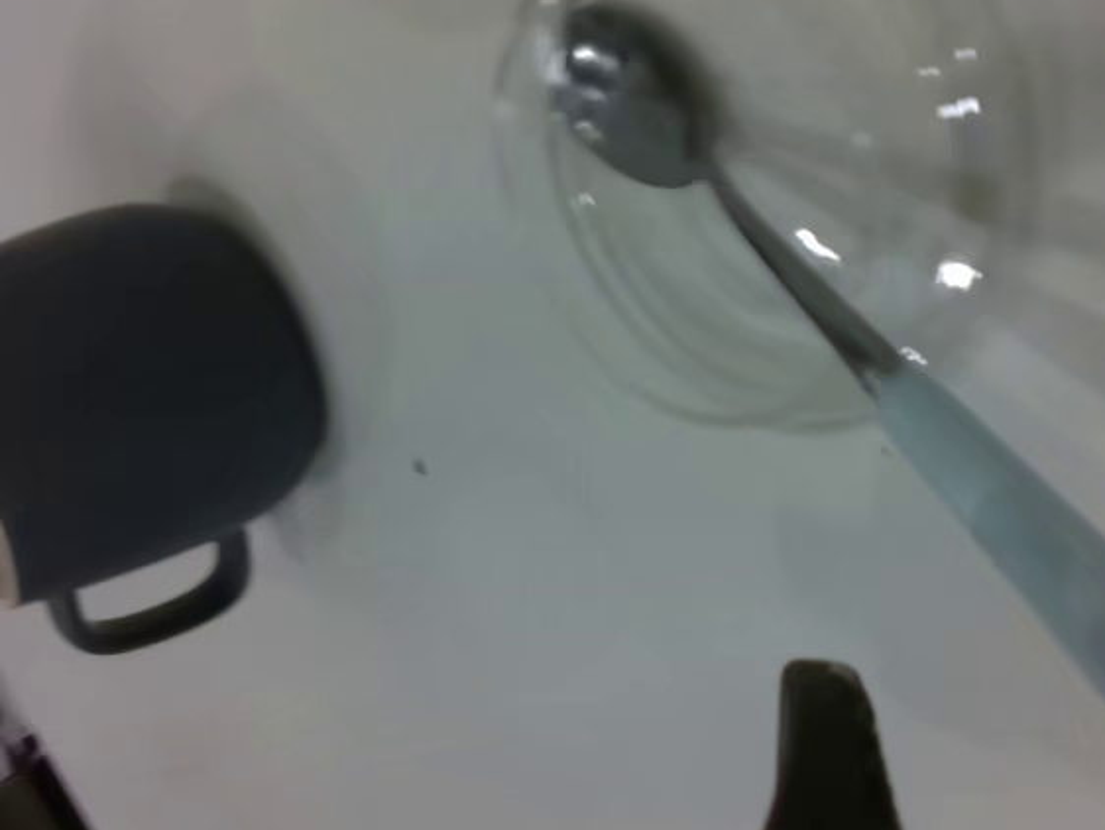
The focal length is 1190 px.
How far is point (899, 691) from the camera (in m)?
0.217
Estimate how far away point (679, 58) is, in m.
0.194
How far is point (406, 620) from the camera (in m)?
0.347
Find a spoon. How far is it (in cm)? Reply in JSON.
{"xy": [866, 351], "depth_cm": 19.2}
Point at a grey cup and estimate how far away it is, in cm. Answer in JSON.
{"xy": [148, 410], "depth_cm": 28.4}
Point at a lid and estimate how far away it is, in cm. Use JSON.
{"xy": [769, 174], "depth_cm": 19.1}
